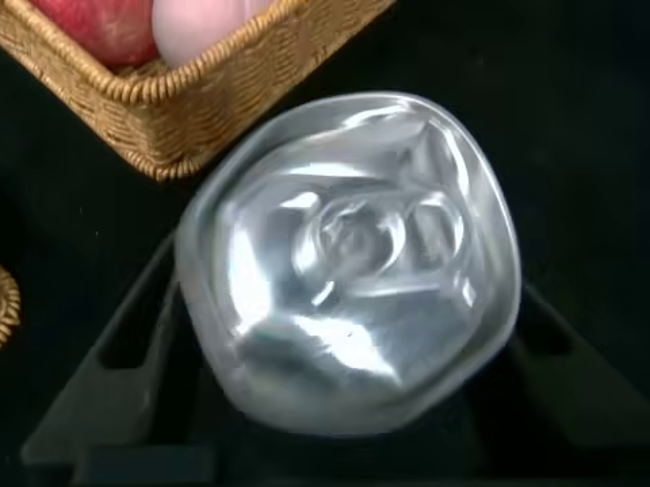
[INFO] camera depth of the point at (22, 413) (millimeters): 176
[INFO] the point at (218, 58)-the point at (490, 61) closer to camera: point at (218, 58)
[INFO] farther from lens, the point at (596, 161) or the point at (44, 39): point at (596, 161)
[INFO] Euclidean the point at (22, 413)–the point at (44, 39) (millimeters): 161
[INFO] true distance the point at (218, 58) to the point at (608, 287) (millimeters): 235
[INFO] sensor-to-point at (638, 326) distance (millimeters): 247
